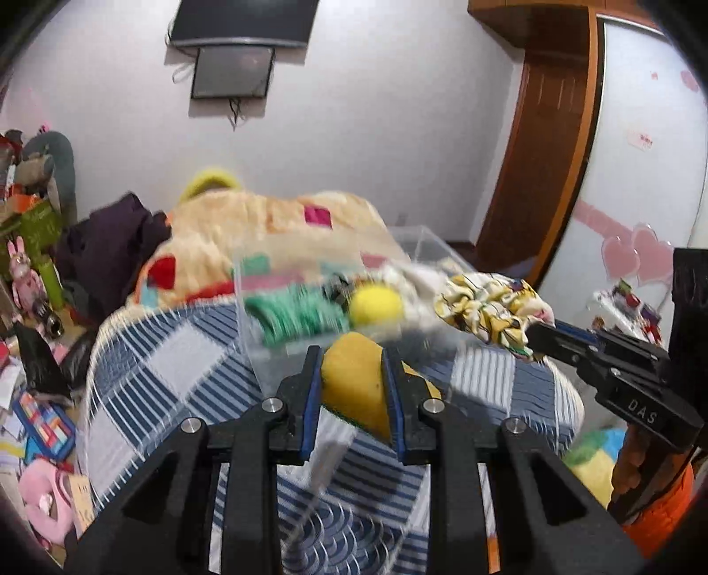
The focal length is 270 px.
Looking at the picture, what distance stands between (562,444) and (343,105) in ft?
5.415

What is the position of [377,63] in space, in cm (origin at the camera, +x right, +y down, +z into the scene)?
(13.3, -129.7, 119.4)

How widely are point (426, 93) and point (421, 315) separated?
5.900ft

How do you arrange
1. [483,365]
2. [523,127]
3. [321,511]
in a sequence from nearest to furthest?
1. [321,511]
2. [483,365]
3. [523,127]

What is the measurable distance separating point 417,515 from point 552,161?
2221mm

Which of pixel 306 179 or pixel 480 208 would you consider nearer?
pixel 306 179

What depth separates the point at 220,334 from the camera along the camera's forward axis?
269 mm

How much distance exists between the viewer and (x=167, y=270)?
50.3 cm

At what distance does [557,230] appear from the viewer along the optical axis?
1038mm

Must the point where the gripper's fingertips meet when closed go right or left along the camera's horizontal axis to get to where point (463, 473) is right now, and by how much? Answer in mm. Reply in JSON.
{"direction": "right", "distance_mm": 28}

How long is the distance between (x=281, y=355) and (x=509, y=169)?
236.8cm

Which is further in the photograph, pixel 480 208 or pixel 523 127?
pixel 480 208

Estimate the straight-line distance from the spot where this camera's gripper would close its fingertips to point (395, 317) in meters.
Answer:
0.110

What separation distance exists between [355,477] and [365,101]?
1.682m

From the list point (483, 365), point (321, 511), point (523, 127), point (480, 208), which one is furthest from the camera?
point (480, 208)

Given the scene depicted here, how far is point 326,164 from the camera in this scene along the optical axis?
4.868ft

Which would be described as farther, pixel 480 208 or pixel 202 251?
pixel 480 208

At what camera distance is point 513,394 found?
247 mm

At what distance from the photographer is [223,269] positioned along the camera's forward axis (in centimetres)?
56.6

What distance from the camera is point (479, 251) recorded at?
230.0 centimetres

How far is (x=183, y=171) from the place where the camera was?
114.3cm

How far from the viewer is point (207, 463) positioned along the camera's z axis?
0.063 meters

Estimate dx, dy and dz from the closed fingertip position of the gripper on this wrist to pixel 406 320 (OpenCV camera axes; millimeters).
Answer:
(43, -6, 90)

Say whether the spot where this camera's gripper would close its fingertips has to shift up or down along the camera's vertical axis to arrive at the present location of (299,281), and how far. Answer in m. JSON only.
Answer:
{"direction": "up", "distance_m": 0.040}

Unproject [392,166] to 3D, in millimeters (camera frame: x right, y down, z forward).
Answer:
(251, -784, 1655)

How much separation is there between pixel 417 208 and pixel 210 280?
1705 mm

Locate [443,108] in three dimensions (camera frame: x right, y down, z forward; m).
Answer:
(0.612, -1.225, 1.517)
